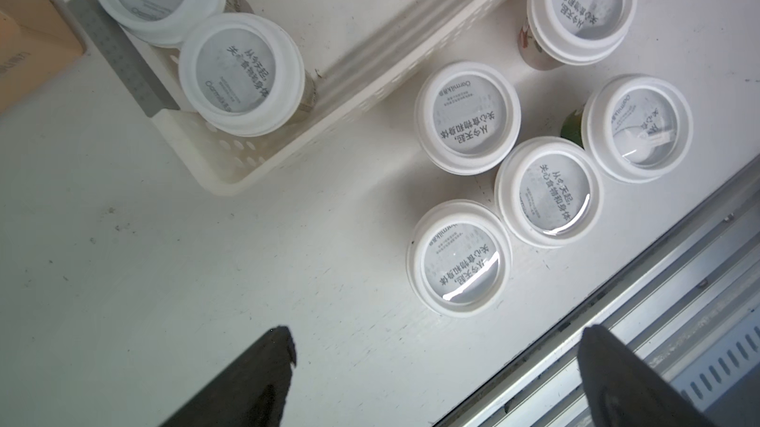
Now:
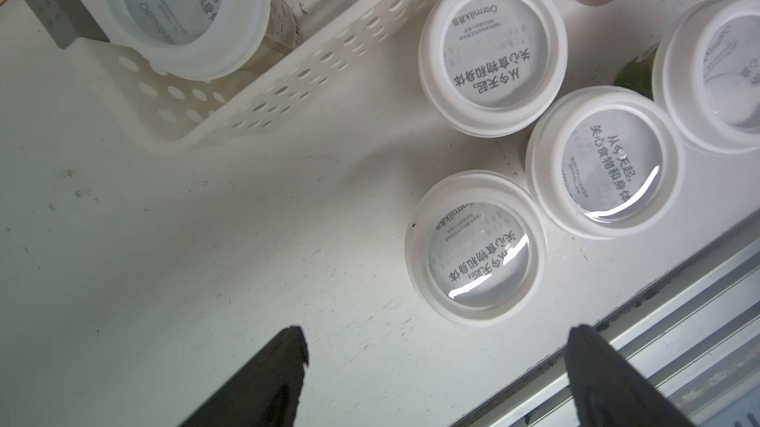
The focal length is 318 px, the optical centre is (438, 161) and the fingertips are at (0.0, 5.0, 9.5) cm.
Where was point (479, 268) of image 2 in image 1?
[462, 274]
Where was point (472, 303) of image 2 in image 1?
[458, 300]
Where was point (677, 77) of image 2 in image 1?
[596, 131]
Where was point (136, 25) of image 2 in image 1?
[204, 98]
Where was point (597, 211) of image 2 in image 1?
[548, 228]
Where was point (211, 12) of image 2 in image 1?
[261, 88]
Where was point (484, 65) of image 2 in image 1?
[462, 123]
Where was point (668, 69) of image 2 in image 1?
[590, 124]
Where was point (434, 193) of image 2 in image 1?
[428, 217]
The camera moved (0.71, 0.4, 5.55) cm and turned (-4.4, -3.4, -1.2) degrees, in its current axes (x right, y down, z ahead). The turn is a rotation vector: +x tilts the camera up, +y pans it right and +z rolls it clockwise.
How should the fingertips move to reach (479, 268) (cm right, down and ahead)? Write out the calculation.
In image 1: (462, 274)
Lens distortion: small, but non-square pixels can throw off triangulation
Depth: about 16.2 cm
Right of the camera: about 2.1 cm
Down from the camera: about 5.1 cm
From the fingertips = (right, down, depth) - fingertips = (2.1, 5.1, 16.2) - (0.0, 5.0, 9.5) = (2.1, 0.1, 6.7) cm
Would the fingertips close on that exact spot? no
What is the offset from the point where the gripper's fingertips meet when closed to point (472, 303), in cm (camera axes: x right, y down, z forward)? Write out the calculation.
In image 1: (458, 300)
Lens distortion: small
Without the rotation = (458, 300) rotated by (4.4, 3.4, 1.2) degrees = (474, 273)
Disparity in y = 273 - 303 = -30 px
Pixels from centre = 273 - 161 = 112 px
Depth = (focal length * move down - pixels from centre * move ahead) / disparity = (318 * 0.4 - 112 * 5.55) / (-30) = (127.2 - 621.6) / (-30) = -494.4 / (-30) = 16.5 cm
Right of the camera: about 1.8 cm
Down from the camera: about 6.9 cm
From the fingertips = (right, down, depth) - fingertips = (1.8, 6.9, 16.5) - (0.0, 5.0, 9.5) = (1.8, 1.9, 7.0) cm
Would the fingertips close on that exact spot? no
